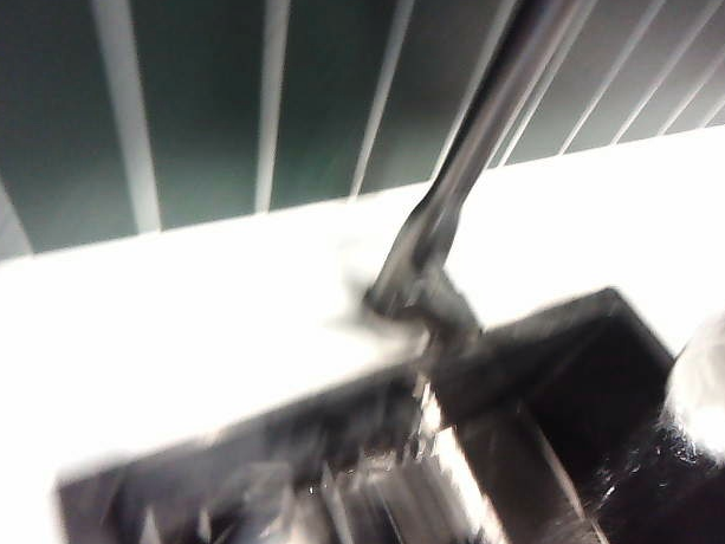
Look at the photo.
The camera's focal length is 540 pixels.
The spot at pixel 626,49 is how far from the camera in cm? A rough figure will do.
44 centimetres
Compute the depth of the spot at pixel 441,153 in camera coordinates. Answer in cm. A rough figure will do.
44 centimetres
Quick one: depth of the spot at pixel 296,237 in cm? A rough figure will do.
42 centimetres
